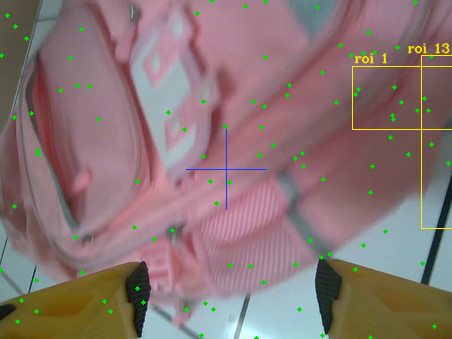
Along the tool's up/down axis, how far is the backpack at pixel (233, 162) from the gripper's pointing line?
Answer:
5 mm up
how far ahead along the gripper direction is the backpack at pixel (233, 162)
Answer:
81 mm
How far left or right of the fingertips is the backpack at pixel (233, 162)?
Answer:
2 mm to the right
